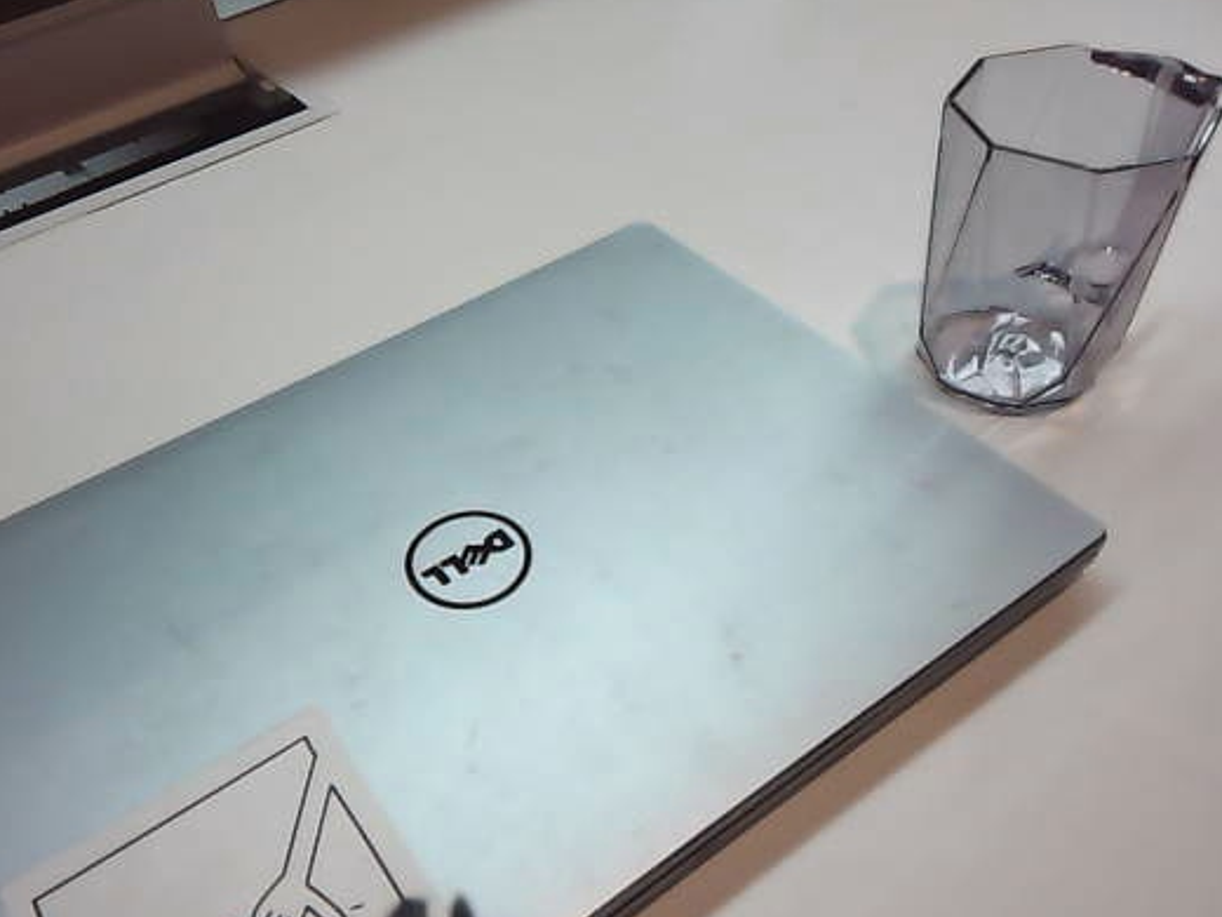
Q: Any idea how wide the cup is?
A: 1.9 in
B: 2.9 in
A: B: 2.9 in
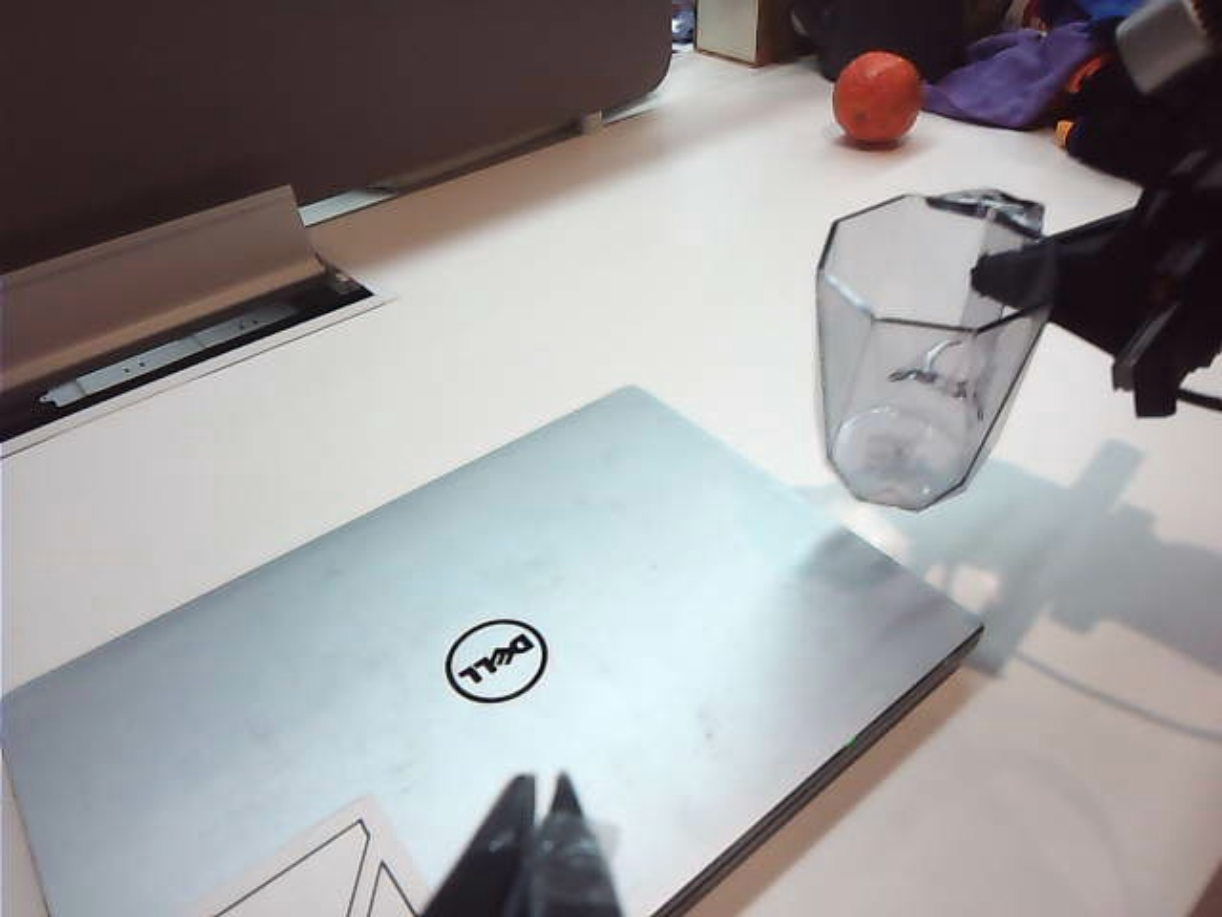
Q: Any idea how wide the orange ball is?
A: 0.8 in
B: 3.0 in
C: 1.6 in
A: B: 3.0 in
